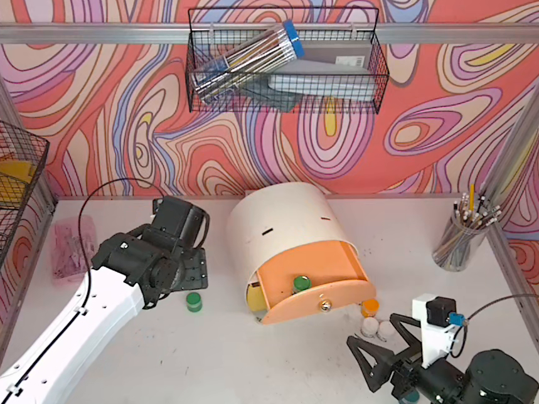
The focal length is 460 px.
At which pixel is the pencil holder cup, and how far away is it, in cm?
(472, 216), 96.5 cm
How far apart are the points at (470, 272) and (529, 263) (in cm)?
15.3
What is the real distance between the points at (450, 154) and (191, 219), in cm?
83.4
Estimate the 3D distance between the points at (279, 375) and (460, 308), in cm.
42.8
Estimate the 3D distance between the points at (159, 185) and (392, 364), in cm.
81.5
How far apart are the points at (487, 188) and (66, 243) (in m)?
1.103
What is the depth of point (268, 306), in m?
0.786
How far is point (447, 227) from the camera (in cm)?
103.5
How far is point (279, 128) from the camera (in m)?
1.116
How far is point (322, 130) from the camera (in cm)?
111.5
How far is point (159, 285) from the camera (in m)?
0.551
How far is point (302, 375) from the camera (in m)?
0.917
